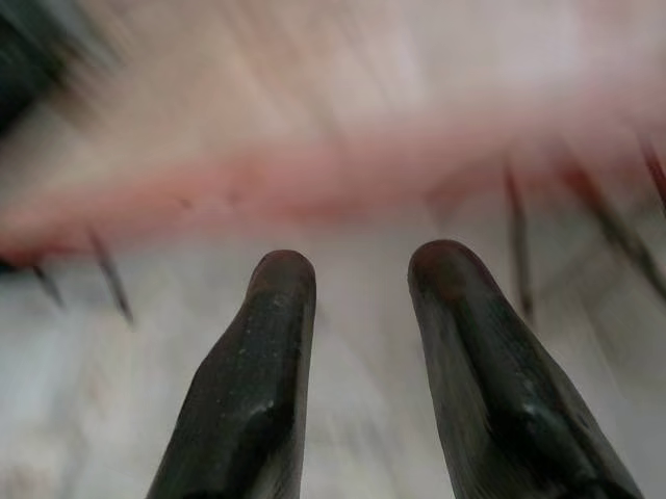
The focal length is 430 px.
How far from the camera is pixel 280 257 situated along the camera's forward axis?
9.5cm

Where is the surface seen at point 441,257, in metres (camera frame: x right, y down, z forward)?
(0.023, 0.002, 0.091)

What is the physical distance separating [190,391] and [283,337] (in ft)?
0.052

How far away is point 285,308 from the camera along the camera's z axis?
6.9 cm

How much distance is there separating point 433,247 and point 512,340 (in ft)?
0.125

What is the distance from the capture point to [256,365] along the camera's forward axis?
0.199 feet

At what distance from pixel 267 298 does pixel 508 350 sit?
0.039 meters

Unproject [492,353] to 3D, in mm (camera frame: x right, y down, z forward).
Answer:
(23, 16, 62)

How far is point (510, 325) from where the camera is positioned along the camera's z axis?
67 millimetres

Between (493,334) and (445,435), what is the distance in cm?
2.4

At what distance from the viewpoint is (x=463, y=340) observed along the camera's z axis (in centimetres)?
6.7

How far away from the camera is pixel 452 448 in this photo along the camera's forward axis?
0.233 ft

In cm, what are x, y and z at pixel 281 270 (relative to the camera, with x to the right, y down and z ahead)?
(-1.1, 0.4, 8.5)

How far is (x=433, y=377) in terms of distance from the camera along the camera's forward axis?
8.6 centimetres

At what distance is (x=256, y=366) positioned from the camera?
60 millimetres

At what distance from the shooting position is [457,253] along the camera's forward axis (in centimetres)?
9.0
